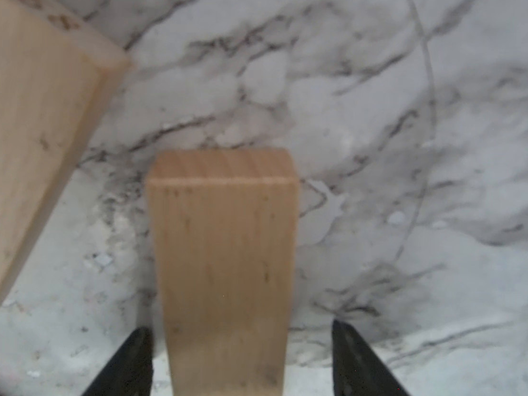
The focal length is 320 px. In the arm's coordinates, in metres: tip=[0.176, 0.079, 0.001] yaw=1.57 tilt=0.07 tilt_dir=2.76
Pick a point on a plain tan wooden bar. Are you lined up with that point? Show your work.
Plain tan wooden bar: pixel (232, 389)
Spot straight below the gripper: (235, 346)
Error right in the picture ≈ -0.001 m
Error up in the picture ≈ 0.003 m
Picture right, in the arm's axes = (cos(yaw), sin(yaw)) = (cos(1.57), sin(1.57)) = (0.001, 1.000)
Picture up, in the arm's axes = (-sin(yaw), cos(yaw)) = (-1.000, 0.001)
Move = error right × picture right + error up × picture up = -0.001 × (0.001, 1.000) + 0.003 × (-1.000, 0.001) = (-0.003, -0.001) m
New position = tip + move = (0.176, 0.079) + (-0.003, -0.001) = (0.173, 0.078) m
Distance to move = √((-0.003)² + (-0.001)²) = 0.003 m
Lined up (within 0.02 m)? 0.003 < 0.02, so yes
